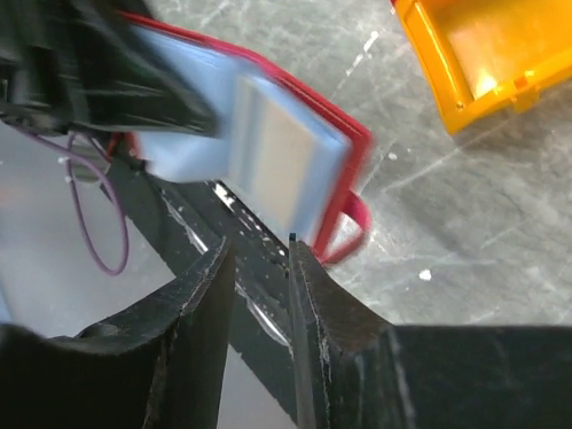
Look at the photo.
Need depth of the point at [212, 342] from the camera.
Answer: 111mm.
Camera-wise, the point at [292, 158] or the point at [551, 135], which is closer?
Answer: The point at [292, 158].
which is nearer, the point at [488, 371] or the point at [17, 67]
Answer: The point at [488, 371].
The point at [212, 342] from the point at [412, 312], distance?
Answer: 311mm.
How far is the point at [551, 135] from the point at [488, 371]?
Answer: 368mm.
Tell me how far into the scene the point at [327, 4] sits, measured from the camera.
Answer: 435mm.
